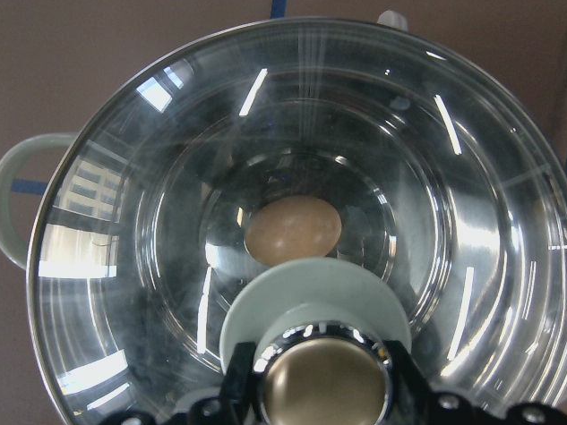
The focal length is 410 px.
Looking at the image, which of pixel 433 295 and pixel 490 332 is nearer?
pixel 490 332

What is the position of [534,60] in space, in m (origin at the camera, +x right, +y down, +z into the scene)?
(0.185, -0.112, 0.300)

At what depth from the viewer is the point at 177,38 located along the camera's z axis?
11.53 inches

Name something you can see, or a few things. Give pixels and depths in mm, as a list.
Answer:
- knob (325,383): 123 mm
- egg (293,229): 244 mm

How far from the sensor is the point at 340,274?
0.149m

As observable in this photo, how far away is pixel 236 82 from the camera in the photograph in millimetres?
191

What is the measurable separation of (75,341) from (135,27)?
8.44 inches

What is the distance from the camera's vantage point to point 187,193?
0.806ft

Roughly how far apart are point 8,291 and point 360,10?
33.9cm

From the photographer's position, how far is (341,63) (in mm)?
186

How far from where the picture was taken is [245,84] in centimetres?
19.4

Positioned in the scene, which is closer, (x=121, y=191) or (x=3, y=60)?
(x=121, y=191)

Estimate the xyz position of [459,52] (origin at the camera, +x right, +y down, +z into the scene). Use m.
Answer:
(0.128, -0.117, 0.298)

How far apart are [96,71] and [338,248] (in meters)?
0.212

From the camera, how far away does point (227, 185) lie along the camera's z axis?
0.260m

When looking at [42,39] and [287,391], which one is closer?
[287,391]

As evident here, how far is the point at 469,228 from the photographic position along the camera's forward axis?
0.234 meters

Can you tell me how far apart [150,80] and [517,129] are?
156 mm
